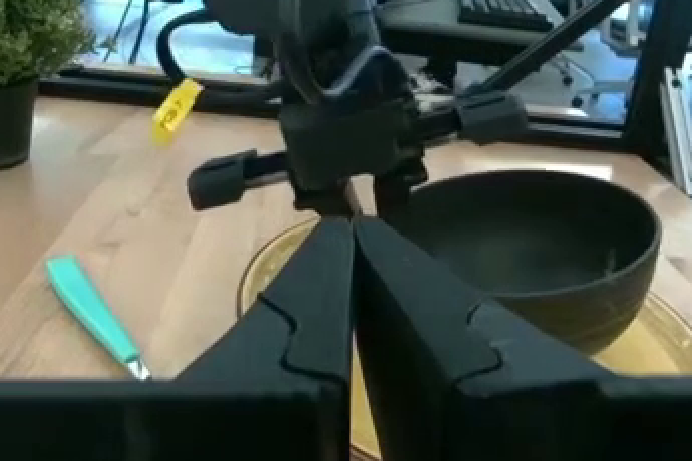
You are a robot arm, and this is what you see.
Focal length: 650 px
Q: Give the along-axis distance from the fingertip plane to the bowl at (540,233).
1: 44.5 cm
2: 27.3 cm
A: 2
Q: Given the gripper's current pointing direction, how far ahead of the fingertips is the yellow plate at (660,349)?
1: 31.6 cm
2: 14.8 cm
3: 21.7 cm
A: 3
Q: State whether the bowl at (540,233) appears left or right of the gripper.
1: right
2: left
A: 1
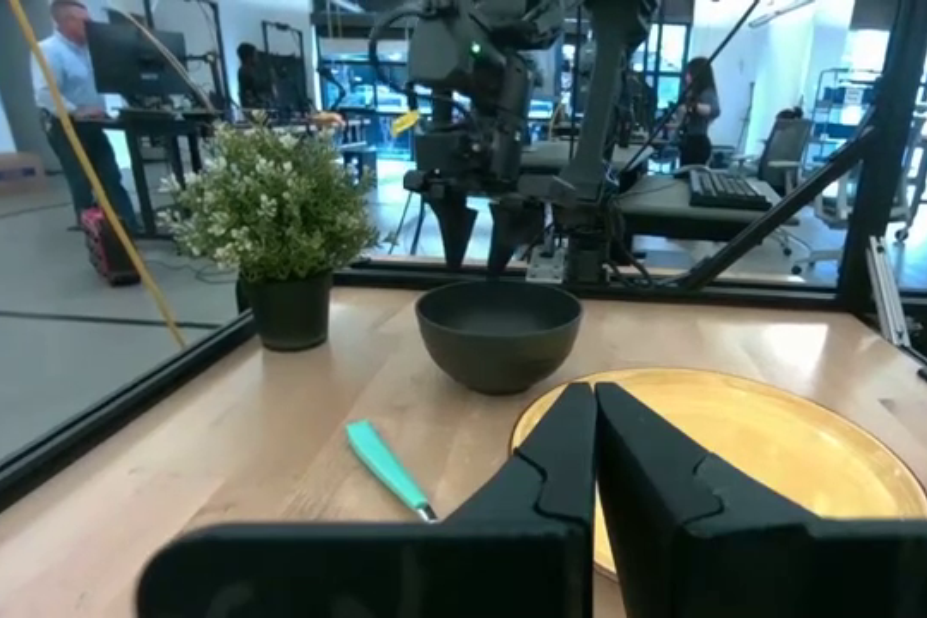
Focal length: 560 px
Q: Give the along-axis distance from the fingertip plane to the bowl at (515,340).
1: 49.5 cm
2: 31.1 cm
A: 2
Q: Given the gripper's current pointing direction, how far ahead of the fingertips is the yellow plate at (778,436)?
1: 14.6 cm
2: 27.6 cm
A: 2
Q: State whether the bowl at (515,340) appears left or right of the gripper.
1: left
2: right
A: 1
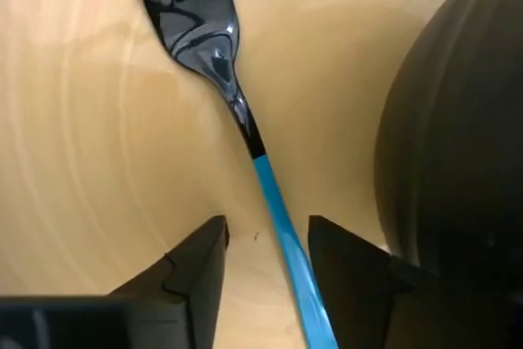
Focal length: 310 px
Q: State whether the spoon appears left or right of the gripper.
1: right
2: left
A: 2
